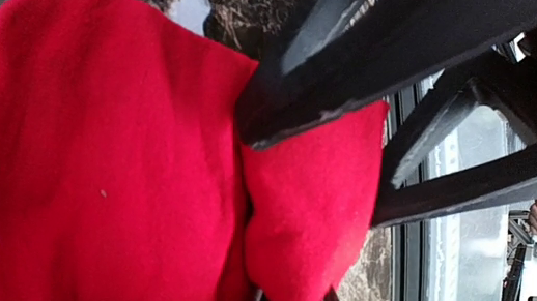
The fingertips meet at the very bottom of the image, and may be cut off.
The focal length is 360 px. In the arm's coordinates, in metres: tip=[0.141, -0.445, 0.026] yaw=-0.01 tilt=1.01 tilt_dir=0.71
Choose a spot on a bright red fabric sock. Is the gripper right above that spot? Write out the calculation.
Bright red fabric sock: at (118, 242)
Where the gripper would land: (275, 289)
Gap right in the picture ≈ -0.047 m
Gap up in the picture ≈ 0.021 m
Picture right, in the arm's axes = (cos(yaw), sin(yaw)) = (cos(-0.01), sin(-0.01)) = (1.000, -0.010)
Picture up, in the arm's axes = (-sin(yaw), cos(yaw)) = (0.010, 1.000)
Move = gap right × picture right + gap up × picture up = -0.047 × (1.000, -0.010) + 0.021 × (0.010, 1.000) = (-0.047, 0.021) m
Goal = tip + move = (0.141, -0.445) + (-0.047, 0.021) = (0.094, -0.424) m
Distance to move = √((-0.047)² + 0.021²) = 0.051 m
Lined up (within 0.02 m)? 0.051 ≥ 0.02, so no
